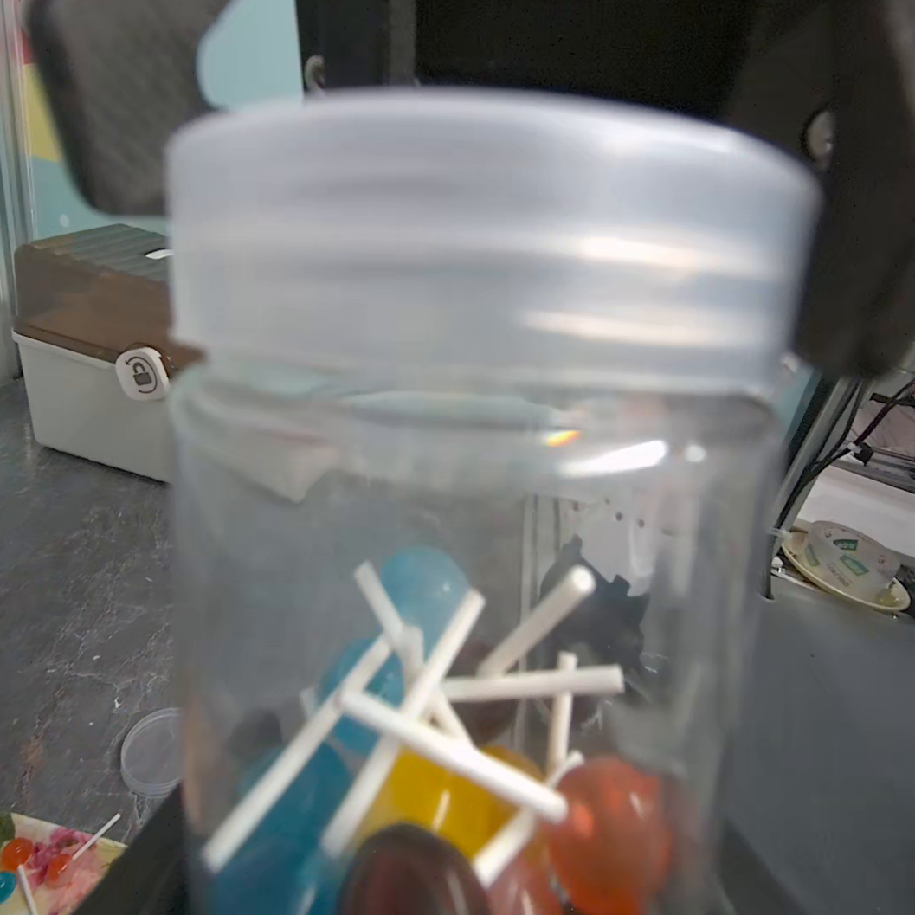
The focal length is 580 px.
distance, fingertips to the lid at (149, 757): 398 mm
